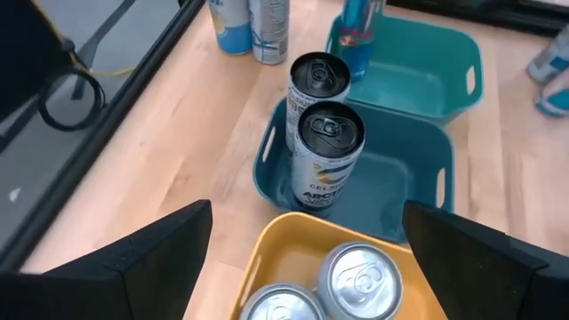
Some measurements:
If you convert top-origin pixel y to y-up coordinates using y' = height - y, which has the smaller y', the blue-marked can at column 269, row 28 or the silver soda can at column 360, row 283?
The silver soda can.
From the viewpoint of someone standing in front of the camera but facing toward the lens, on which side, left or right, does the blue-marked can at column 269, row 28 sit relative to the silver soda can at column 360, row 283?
Right.
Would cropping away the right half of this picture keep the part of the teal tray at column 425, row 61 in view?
No.
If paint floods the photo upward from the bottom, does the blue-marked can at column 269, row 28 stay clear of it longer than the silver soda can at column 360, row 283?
Yes.
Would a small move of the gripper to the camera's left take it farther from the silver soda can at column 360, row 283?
Yes.
